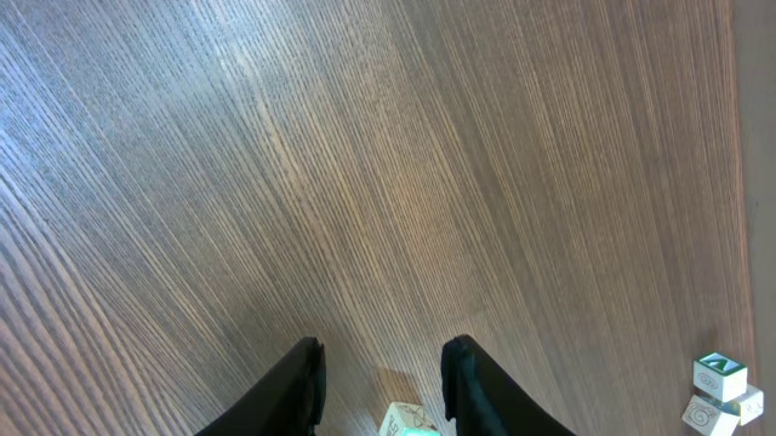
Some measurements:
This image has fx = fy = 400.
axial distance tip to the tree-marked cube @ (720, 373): 20.1 cm
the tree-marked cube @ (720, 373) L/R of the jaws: right
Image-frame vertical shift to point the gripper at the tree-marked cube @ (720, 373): down
